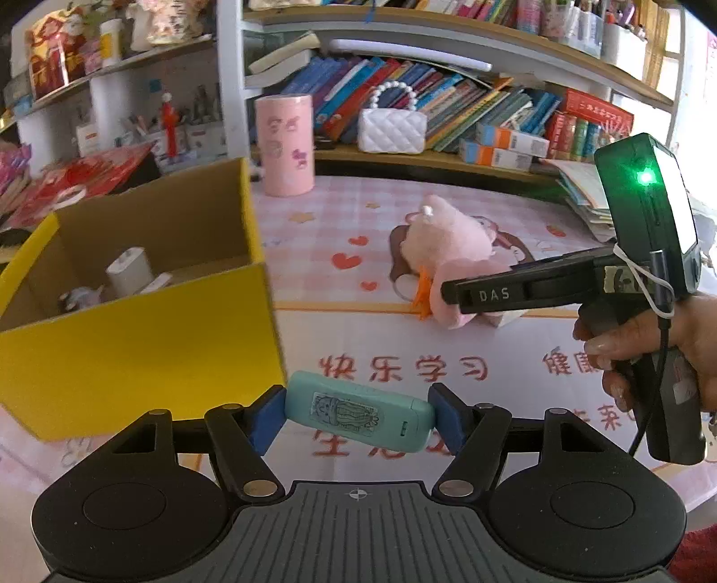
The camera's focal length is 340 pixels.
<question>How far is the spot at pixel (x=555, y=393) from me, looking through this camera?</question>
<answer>Its depth is about 24.1 centimetres.</answer>
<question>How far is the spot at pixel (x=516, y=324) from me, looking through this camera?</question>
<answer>Its depth is about 30.4 centimetres.</answer>
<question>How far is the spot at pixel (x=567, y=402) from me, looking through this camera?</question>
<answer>Its depth is about 23.4 centimetres.</answer>
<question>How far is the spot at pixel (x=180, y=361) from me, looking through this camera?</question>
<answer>Its depth is about 17.1 centimetres.</answer>
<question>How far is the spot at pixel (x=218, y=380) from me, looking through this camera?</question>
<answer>Its depth is about 19.2 centimetres.</answer>
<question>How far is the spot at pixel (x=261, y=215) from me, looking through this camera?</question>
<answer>Its depth is about 45.4 centimetres.</answer>
